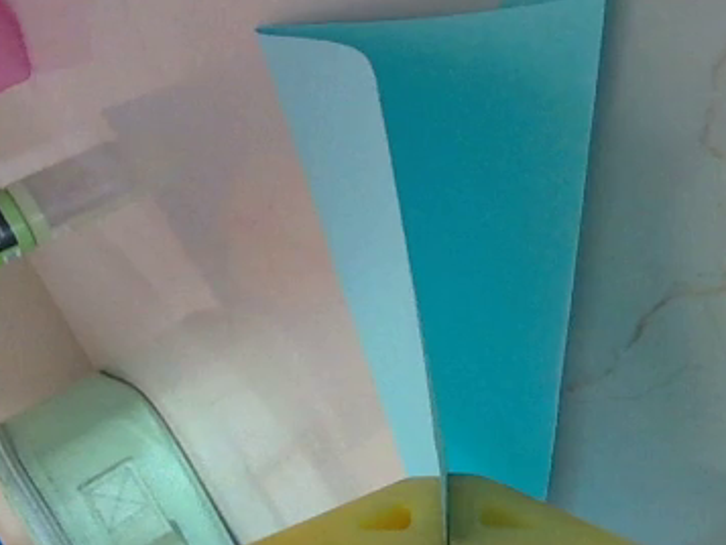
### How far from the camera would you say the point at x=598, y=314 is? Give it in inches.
4.2 in, roughly.

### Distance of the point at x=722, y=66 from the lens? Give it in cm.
It's about 7.1 cm away.

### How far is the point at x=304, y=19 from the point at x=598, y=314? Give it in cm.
Roughly 6.7 cm in a straight line.

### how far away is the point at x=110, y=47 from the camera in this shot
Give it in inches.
Close to 8.8 in.

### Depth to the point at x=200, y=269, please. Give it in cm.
Close to 26.3 cm.

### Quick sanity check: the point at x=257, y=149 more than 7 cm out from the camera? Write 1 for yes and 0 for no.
1

